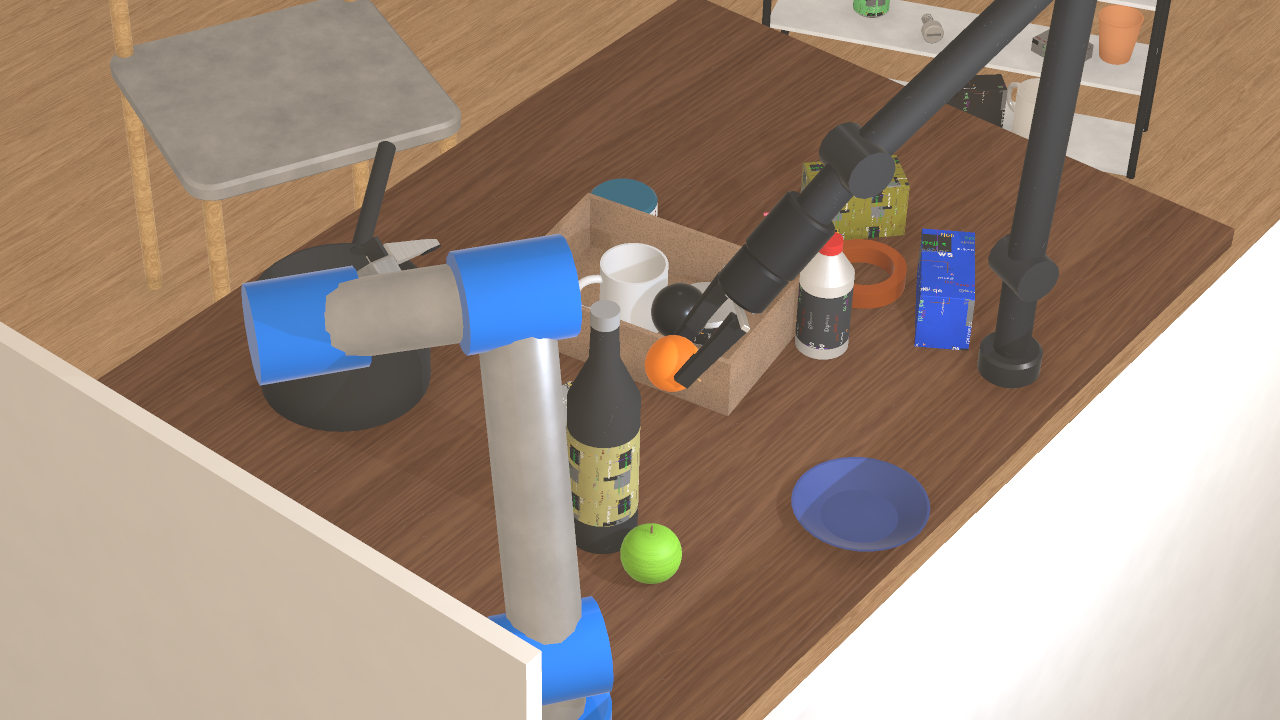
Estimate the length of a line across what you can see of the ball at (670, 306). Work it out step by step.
True size ≈ 5.9 cm
Endpoints: (656, 326), (686, 284)
Size in the image = √((686 - 656)² + (326 - 284)²) = 52 px
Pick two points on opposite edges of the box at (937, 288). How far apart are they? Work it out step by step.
True size ≈ 6.7 cm
Endpoints: (916, 288), (974, 290)
Size in the image = √((974 - 916)² + (290 - 288)²) = 58 px
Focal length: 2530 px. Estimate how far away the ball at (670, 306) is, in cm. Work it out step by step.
Depth = focal length · true size / size in the image = 2530 · 5.9 / 52 = 287.1 cm
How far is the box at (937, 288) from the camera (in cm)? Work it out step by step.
Depth = focal length · true size / size in the image = 2530 · 6.7 / 58 = 292.3 cm
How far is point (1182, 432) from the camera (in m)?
2.562
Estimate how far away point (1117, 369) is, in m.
4.137
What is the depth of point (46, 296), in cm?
422.6
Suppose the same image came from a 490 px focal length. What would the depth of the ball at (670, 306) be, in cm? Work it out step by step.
Depth = focal length · true size / size in the image = 490 · 5.9 / 52 = 55.6 cm
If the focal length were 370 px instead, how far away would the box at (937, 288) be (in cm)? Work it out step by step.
Depth = focal length · true size / size in the image = 370 · 6.7 / 58 = 42.7 cm
